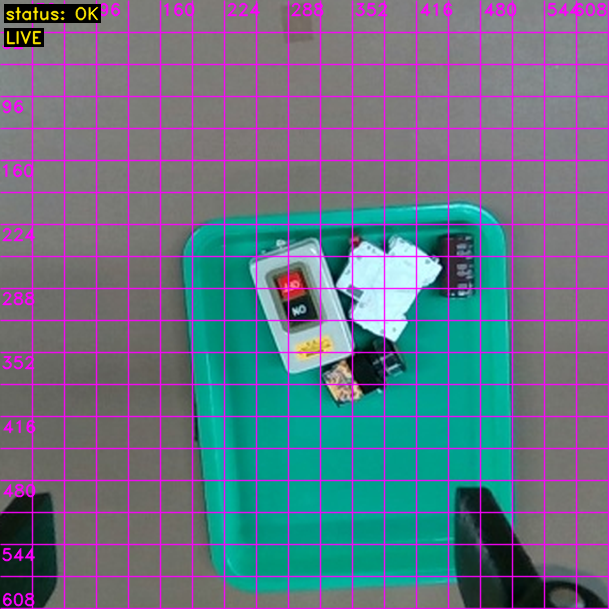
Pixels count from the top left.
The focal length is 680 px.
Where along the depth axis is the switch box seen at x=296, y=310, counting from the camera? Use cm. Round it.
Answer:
I'd estimate 54 centimeters.
